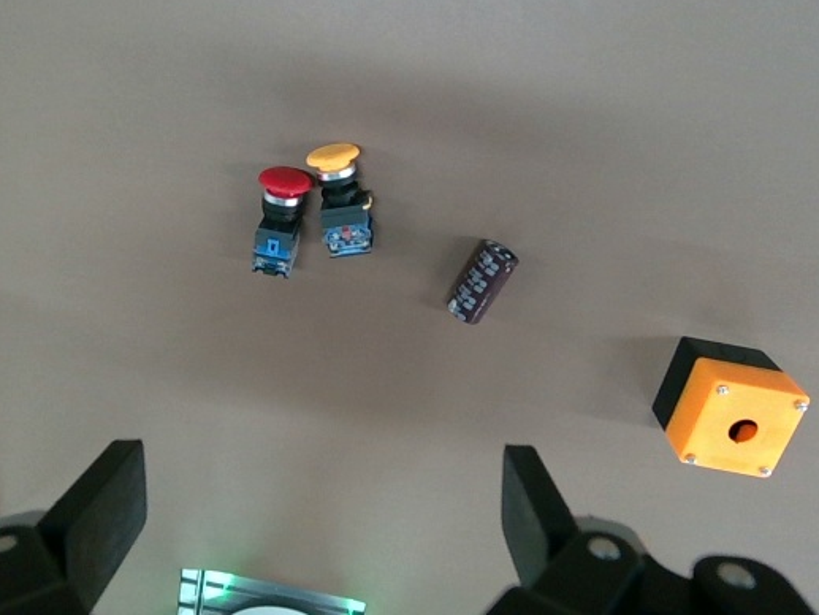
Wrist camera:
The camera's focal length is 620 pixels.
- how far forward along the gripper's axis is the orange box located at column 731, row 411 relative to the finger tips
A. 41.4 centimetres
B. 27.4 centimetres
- B.
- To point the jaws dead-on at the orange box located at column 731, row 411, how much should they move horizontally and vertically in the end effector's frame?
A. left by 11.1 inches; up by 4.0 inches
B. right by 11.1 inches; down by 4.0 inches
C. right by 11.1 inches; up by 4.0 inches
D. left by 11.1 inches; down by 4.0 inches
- B.
